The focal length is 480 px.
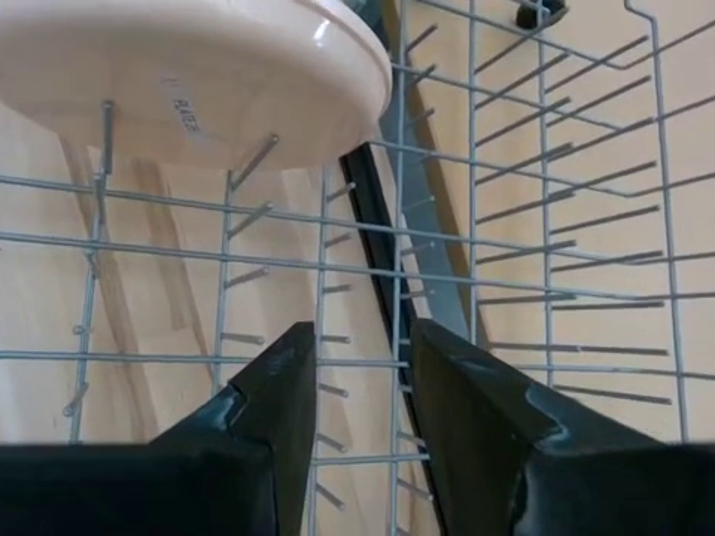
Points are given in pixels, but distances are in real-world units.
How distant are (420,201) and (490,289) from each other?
10.0 cm

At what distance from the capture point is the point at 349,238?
38.5cm

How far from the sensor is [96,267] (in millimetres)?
306

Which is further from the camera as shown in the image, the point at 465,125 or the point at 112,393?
the point at 465,125

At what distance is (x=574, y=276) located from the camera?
480 millimetres

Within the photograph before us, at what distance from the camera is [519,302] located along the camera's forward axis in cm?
44.9

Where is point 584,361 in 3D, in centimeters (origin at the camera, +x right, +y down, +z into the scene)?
(21.1, 8.7, 47.4)

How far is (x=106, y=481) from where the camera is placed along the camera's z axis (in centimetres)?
3.4

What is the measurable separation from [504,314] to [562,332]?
68 mm

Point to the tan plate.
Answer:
(173, 75)

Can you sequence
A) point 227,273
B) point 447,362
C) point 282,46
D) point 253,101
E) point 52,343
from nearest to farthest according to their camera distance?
point 447,362 < point 282,46 < point 253,101 < point 52,343 < point 227,273

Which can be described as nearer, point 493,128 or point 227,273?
point 227,273

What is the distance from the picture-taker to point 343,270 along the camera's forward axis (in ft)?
1.163

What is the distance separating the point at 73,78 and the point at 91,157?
0.165 m

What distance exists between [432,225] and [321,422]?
7.27 inches

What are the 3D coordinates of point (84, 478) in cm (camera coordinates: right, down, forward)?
(-2.0, 1.5, 3.3)

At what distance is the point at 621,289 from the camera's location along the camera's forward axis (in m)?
0.507

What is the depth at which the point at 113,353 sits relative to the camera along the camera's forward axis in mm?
305
